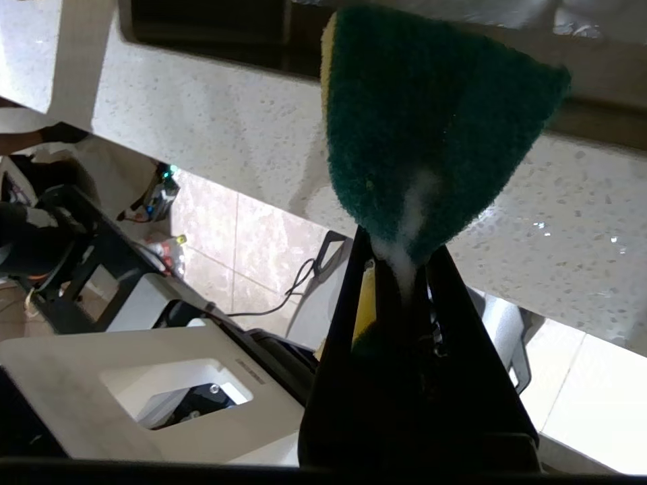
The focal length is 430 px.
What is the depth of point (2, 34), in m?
0.522
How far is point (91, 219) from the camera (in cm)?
56.4
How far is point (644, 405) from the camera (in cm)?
105.1
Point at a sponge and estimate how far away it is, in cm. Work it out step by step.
Location: (441, 102)
Opposite edges: (375, 240), (458, 29)
Size in the image = √((458 - 375)² + (240 - 29)²) = 227 px
Real size ≈ 4.8 cm
Distance = focal length × real size / size in the image = 430 × 4.8 / 227 = 9.1 cm
